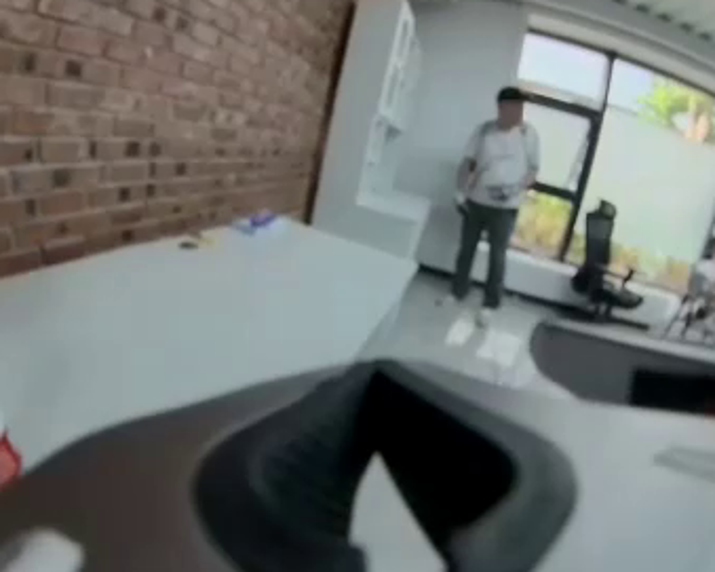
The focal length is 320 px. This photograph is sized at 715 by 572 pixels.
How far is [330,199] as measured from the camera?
169.8 centimetres

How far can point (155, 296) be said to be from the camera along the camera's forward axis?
1.867 feet

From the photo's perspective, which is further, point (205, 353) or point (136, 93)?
point (136, 93)

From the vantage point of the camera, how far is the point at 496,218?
2018 millimetres

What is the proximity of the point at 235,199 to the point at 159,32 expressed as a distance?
0.65m

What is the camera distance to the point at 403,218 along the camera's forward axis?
5.353 ft

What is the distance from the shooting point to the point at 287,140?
131.4 centimetres

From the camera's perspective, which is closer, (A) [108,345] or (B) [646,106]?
(A) [108,345]

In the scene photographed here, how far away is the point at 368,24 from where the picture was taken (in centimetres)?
127.4

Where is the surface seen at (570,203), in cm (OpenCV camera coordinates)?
(213.3, -73.1, 271.2)

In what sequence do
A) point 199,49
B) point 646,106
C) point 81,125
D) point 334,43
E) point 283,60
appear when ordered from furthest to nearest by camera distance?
point 646,106 > point 334,43 > point 283,60 > point 199,49 > point 81,125

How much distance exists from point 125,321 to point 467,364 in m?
1.75

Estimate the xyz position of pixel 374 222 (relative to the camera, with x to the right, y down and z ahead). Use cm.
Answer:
(9.1, -33.8, 168.2)

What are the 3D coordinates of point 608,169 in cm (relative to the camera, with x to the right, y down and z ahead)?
(256.0, -104.7, 253.0)

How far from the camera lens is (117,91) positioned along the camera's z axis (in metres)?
0.54

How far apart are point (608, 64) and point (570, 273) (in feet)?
7.01

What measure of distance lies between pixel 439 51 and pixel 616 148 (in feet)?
6.82

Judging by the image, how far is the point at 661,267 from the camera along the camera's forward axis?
2744 millimetres

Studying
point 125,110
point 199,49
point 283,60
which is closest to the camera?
point 125,110

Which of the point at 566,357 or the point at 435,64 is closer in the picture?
the point at 566,357

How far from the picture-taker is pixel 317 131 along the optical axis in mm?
1546

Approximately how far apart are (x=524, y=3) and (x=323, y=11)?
7.046 feet

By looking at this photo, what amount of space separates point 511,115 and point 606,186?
72.38 inches
